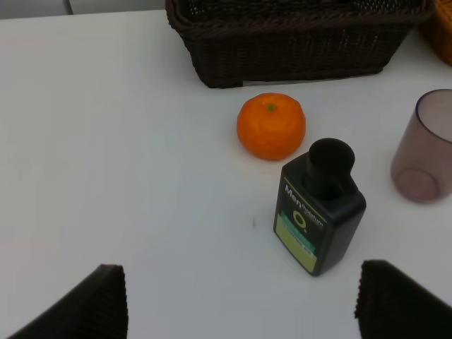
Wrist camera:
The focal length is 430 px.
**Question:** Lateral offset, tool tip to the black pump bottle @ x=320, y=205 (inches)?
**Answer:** Right by 2.6 in.

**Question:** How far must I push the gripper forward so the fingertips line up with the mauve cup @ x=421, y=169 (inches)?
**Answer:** 10.2 in.

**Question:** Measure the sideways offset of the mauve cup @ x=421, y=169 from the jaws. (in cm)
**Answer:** Right by 17.2 cm.

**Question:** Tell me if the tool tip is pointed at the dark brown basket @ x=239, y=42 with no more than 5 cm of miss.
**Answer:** Yes.

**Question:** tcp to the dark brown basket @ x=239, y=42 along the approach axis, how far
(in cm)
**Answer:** 38.8 cm.

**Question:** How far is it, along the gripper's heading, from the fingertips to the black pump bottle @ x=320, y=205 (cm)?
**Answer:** 17.9 cm.

